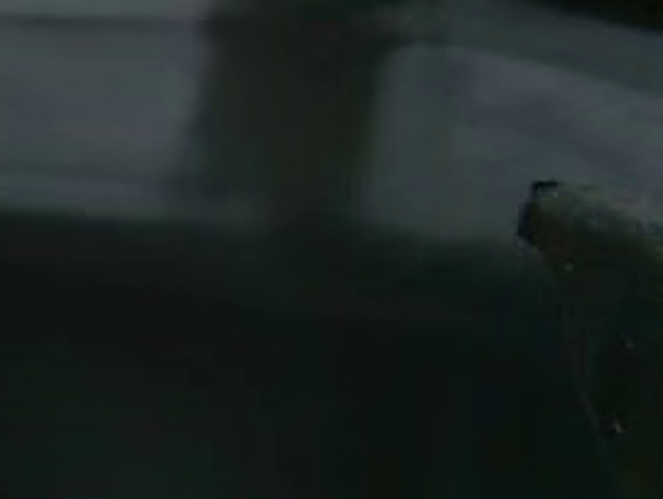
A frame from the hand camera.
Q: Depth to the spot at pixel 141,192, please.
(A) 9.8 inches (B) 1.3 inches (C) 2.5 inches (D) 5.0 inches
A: A
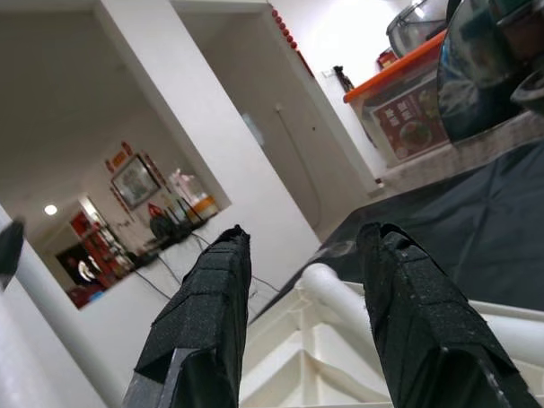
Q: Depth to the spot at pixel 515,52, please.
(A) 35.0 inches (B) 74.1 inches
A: A
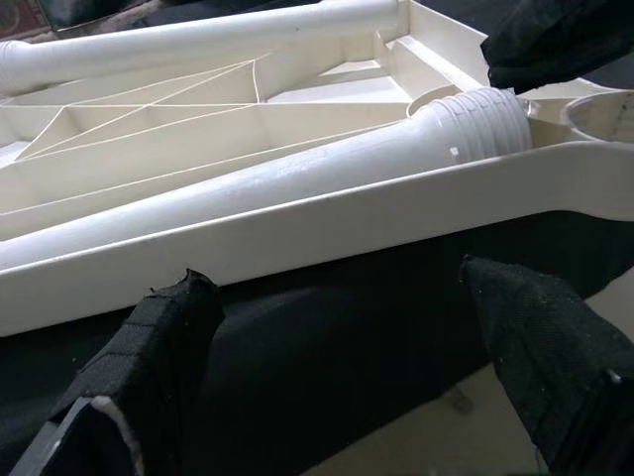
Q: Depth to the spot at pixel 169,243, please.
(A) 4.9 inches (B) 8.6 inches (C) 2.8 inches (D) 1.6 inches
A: A
